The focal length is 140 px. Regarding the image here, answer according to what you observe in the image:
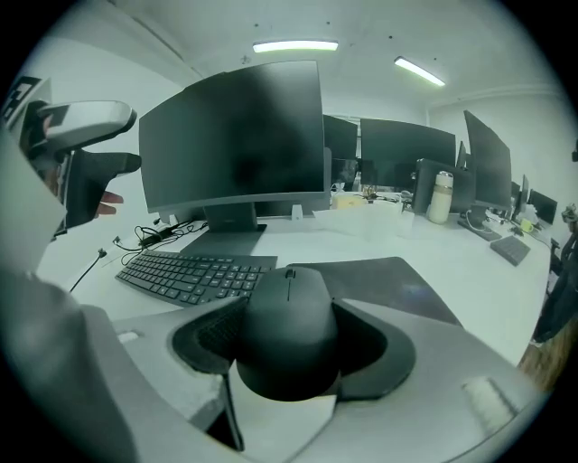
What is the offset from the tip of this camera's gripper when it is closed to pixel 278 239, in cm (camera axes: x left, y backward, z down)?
(2.2, -27.1, -3.3)

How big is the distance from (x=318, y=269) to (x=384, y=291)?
0.121 metres

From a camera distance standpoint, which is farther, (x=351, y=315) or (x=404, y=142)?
(x=404, y=142)

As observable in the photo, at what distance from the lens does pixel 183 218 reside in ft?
1.797

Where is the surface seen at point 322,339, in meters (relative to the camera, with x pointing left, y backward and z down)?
(-0.022, -0.076, 0.071)

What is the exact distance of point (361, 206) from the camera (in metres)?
0.307

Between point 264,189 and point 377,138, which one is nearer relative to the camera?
point 264,189

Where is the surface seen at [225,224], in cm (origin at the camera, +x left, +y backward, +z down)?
(20.0, -40.7, -2.3)

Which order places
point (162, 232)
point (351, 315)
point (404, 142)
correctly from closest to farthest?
point (351, 315) < point (162, 232) < point (404, 142)

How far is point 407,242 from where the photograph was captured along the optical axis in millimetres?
308

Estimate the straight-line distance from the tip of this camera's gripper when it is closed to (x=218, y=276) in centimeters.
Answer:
16.5

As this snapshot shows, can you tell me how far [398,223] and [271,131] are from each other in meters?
0.419

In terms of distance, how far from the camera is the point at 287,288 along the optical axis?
0.107 meters

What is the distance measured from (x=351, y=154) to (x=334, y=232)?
63.1 centimetres

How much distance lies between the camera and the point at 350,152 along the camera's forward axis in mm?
720

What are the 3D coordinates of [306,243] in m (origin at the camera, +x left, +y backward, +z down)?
(-0.045, -0.345, 0.030)

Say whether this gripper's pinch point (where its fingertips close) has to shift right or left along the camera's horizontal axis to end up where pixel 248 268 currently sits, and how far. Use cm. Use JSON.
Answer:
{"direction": "left", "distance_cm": 6.5}

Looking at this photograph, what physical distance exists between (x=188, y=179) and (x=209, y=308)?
0.344 m

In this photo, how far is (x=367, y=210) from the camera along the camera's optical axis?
306 millimetres

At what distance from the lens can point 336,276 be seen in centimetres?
22.9

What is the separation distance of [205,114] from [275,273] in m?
0.370

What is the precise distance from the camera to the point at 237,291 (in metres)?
0.189

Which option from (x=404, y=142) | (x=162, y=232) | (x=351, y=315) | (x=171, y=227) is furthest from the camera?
(x=404, y=142)

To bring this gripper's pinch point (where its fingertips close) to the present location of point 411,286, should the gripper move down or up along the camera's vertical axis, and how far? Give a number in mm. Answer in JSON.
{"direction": "down", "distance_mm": 40}

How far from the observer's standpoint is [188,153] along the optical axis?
0.262 m

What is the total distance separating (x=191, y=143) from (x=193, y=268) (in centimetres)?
28.8

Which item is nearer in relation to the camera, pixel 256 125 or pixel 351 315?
pixel 351 315
